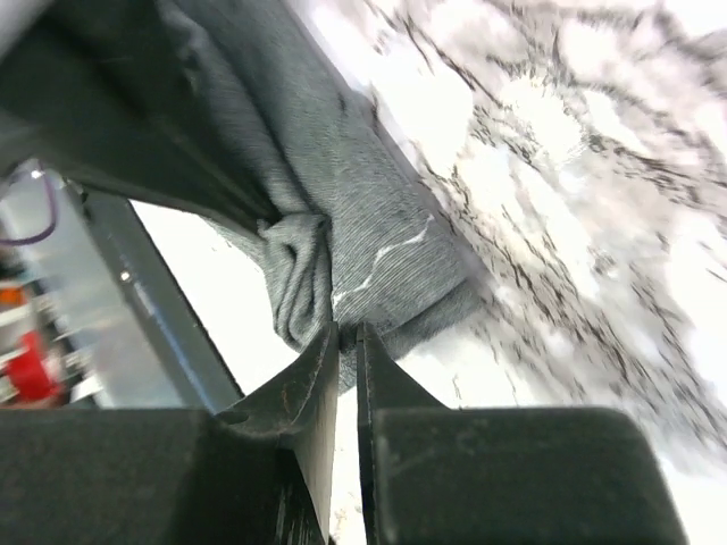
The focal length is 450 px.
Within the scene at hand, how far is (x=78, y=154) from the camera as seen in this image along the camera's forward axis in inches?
4.14

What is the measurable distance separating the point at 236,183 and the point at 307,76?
4.7 cm

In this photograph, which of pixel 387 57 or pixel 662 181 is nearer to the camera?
pixel 662 181

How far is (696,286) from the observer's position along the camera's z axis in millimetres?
111

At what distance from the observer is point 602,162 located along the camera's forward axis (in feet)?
0.380

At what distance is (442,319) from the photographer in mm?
151

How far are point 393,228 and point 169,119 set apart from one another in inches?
2.94

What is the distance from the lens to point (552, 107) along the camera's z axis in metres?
0.119

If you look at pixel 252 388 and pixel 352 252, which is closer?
pixel 352 252

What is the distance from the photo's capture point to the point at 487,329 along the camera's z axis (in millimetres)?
160

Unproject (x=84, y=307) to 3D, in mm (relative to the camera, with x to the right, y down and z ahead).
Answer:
(-392, 45, 615)

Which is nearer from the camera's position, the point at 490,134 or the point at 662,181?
the point at 662,181

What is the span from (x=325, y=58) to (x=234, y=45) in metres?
0.040

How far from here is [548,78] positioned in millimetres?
118

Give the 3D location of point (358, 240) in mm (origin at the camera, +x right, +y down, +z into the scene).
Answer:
(-3, -11, 148)

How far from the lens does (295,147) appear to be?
175mm

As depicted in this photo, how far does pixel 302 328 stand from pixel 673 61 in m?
0.145

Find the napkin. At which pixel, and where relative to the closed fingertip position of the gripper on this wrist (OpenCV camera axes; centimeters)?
[341,216], offset (-0.2, -3.9, 0.1)
